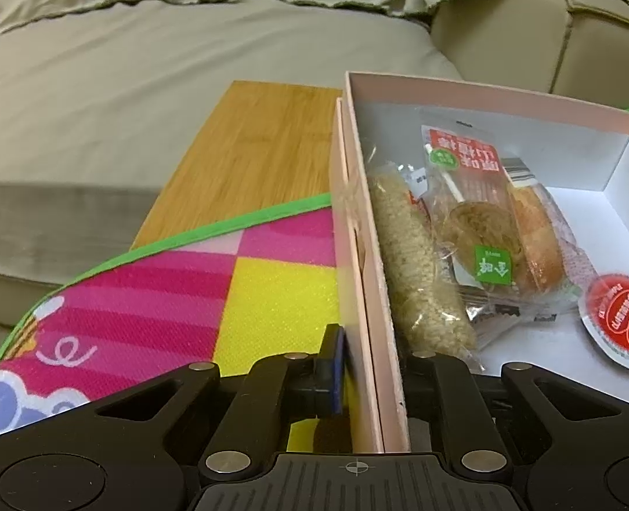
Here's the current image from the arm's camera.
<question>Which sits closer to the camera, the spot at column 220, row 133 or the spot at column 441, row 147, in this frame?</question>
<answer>the spot at column 441, row 147</answer>
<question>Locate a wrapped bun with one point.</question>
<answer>column 534, row 229</answer>
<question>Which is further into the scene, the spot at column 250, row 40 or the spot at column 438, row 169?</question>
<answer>the spot at column 250, row 40</answer>
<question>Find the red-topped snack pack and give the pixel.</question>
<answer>column 477, row 208</answer>
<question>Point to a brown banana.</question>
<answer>no brown banana in view</answer>
